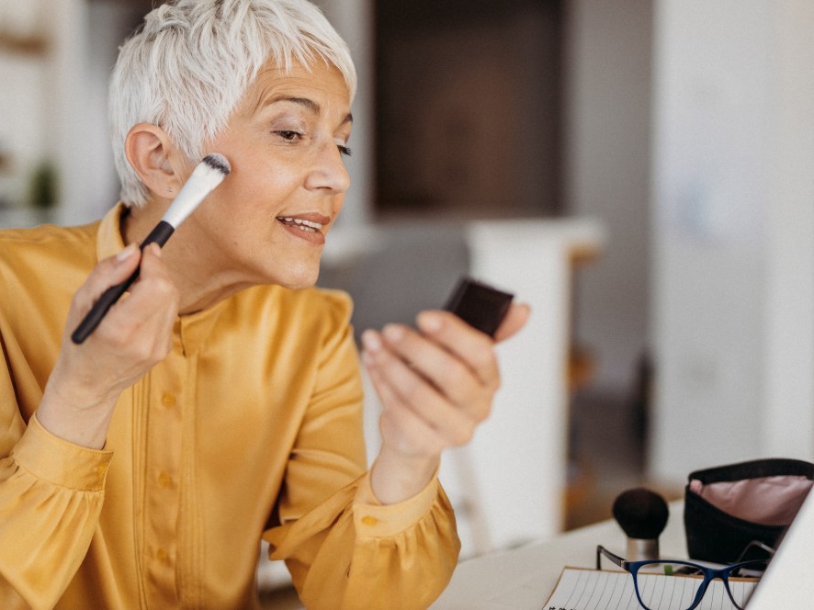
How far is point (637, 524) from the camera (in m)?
1.003
